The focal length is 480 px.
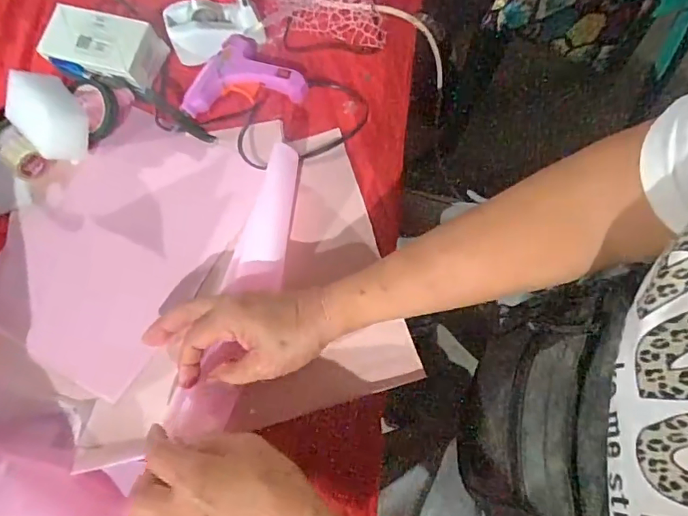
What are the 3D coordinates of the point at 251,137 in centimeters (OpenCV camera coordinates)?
(-9.5, -12.3, 48.7)

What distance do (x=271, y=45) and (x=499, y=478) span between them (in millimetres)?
478

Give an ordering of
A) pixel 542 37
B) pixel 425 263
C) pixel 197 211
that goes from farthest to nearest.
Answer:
pixel 542 37 > pixel 197 211 > pixel 425 263

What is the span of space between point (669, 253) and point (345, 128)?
320 millimetres

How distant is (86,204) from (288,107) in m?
0.221

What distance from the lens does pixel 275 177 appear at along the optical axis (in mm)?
412

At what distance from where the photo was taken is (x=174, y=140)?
48.7 cm

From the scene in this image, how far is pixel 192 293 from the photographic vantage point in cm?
43.3

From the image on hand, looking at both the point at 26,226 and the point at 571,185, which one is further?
the point at 26,226

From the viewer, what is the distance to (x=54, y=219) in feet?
1.507

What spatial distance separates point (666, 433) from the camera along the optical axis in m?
0.229

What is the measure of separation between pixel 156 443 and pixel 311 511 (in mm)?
118

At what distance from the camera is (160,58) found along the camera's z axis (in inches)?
19.92

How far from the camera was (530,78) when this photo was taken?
75.6cm

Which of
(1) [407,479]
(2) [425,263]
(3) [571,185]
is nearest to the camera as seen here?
(3) [571,185]

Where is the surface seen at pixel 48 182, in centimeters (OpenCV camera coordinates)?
(-29.3, -7.5, 47.2)

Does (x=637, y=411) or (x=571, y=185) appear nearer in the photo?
(x=637, y=411)

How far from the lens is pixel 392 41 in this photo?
0.530 m

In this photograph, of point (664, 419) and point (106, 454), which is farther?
point (106, 454)

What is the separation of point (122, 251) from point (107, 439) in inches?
6.58

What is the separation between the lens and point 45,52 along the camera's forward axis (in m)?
0.480

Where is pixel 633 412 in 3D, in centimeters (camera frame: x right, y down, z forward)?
(15.1, 8.1, 25.0)

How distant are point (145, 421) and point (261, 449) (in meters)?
0.121
